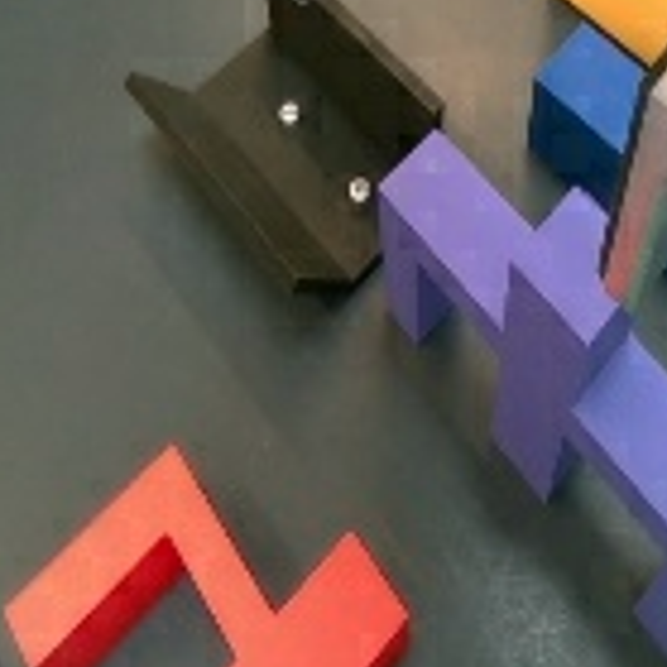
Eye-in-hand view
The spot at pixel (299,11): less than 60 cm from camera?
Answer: yes
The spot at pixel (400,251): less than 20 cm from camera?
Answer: no
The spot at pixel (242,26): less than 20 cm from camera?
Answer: no
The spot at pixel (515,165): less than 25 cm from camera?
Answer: no
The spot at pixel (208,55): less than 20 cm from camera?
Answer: no
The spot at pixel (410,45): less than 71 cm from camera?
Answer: yes
